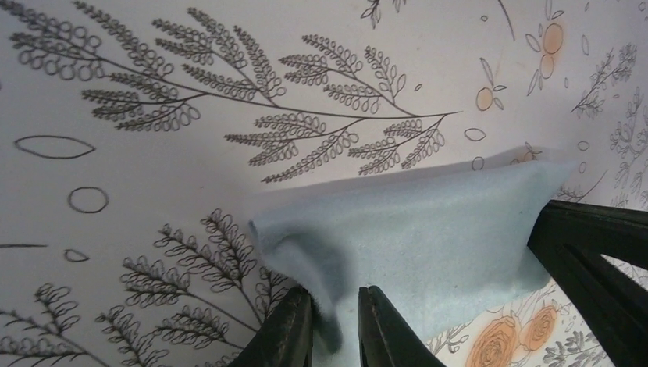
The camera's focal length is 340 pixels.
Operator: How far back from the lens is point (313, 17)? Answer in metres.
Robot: The depth is 0.080 m.
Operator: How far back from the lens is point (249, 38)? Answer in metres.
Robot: The depth is 0.074 m.
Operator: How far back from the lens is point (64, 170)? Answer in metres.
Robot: The depth is 0.064 m.
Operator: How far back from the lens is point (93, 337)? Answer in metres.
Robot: The depth is 0.073 m.
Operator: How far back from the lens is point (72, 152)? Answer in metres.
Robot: The depth is 0.064 m.
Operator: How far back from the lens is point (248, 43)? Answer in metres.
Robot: The depth is 0.074 m.
